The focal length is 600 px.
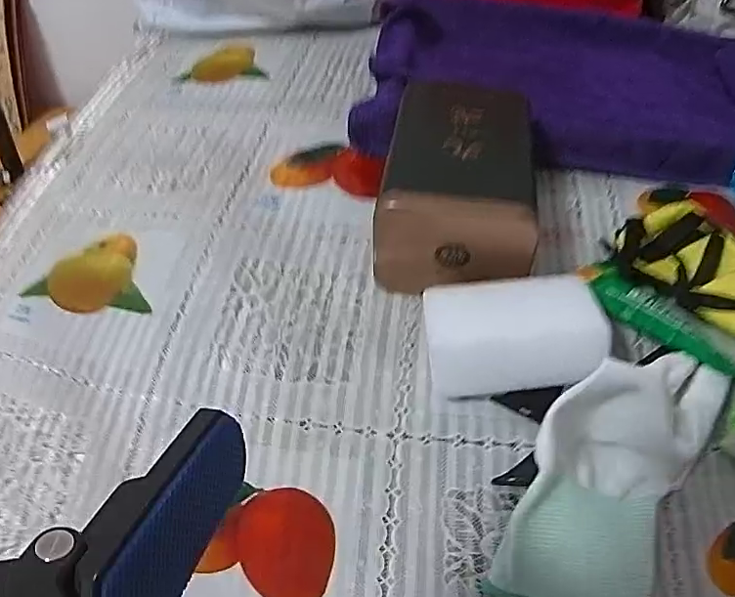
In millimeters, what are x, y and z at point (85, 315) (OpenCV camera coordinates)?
(-161, 12, 314)

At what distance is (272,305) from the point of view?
1.043ft

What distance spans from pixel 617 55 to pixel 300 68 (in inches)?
11.54

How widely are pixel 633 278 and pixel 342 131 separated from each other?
22.8cm

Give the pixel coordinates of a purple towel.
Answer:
(577, 94)

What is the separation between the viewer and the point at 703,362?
251 millimetres

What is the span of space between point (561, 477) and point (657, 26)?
466 millimetres

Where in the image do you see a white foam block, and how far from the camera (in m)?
(518, 348), 0.256 m

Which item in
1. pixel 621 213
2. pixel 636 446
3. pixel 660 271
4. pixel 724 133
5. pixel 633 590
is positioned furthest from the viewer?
pixel 724 133

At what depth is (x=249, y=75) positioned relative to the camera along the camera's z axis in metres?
0.468

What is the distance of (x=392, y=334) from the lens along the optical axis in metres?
0.306

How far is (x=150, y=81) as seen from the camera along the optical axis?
1.548 feet

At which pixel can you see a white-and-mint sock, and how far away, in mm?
(606,485), 225 mm

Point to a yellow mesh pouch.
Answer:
(704, 279)

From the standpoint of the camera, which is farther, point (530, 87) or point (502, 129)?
point (530, 87)

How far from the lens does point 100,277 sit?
13.05 inches

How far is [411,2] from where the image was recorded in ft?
1.475

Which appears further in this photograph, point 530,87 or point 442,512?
point 530,87

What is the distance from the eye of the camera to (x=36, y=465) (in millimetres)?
254

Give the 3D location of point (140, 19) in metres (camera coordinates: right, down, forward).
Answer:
(-0.242, -0.267, 0.528)

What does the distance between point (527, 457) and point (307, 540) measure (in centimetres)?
10.3
